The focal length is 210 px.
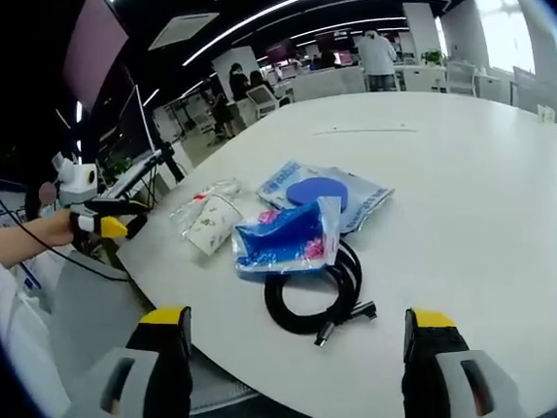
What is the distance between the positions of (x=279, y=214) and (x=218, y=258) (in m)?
0.117

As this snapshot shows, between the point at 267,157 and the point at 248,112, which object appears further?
the point at 248,112

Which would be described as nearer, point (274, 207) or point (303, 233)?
point (303, 233)

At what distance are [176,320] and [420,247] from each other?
0.787 ft

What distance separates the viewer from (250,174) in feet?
1.624

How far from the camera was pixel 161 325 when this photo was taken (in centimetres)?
7.5

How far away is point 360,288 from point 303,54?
4.242 metres

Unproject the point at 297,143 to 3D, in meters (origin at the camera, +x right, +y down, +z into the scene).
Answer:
(0.052, -0.184, 0.552)

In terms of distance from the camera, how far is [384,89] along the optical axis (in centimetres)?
212.0

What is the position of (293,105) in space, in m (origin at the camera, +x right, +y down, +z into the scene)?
(0.074, -0.597, 1.073)

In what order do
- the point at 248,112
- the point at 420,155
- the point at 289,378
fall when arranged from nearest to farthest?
the point at 289,378 < the point at 420,155 < the point at 248,112

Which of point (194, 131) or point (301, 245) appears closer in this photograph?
point (301, 245)

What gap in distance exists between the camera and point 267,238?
25.1cm

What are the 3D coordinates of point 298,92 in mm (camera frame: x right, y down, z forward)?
(114, -733, 1138)

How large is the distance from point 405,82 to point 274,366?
10.611ft

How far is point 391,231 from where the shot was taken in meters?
0.225

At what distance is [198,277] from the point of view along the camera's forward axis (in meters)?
0.285

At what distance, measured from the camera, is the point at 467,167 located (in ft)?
0.814

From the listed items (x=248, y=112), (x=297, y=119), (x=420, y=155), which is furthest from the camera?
(x=248, y=112)

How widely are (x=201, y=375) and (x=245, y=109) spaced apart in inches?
150.74

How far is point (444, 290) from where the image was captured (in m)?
0.142

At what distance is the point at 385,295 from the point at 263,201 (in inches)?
10.40

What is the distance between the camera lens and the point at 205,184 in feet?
1.861
